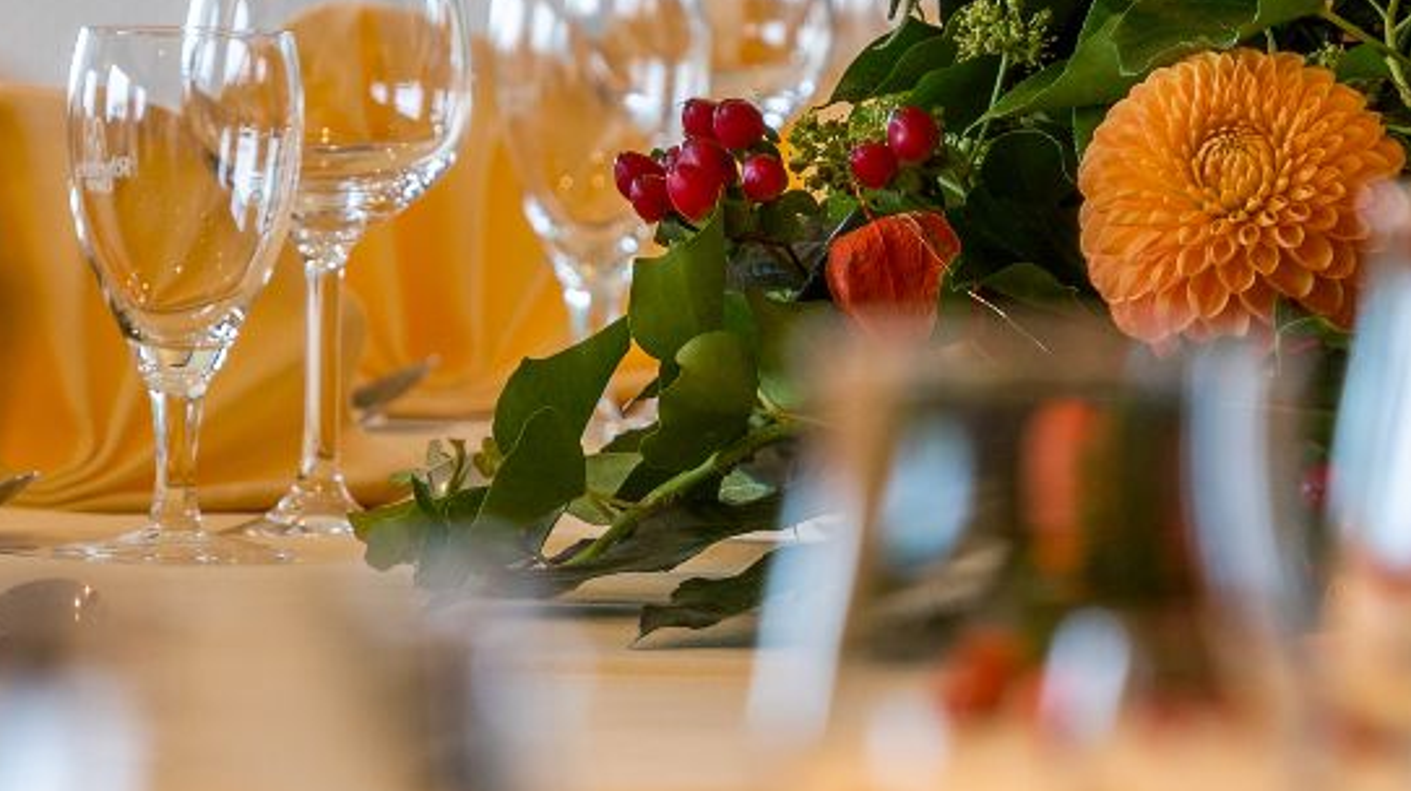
Looking at the orange chrysanthemum at 1230,193, how wide is it?
A. 4.9 in
B. 3.2 in
C. 7.4 in
D. 2.1 in
B
Camera distance of the orange chrysanthemum at 1230,193?
A. 51.9 in
B. 32.3 in
A
What's the depth of the wine glass at 1040,703 in this frame?
A. 29.9 in
B. 15.2 in
A
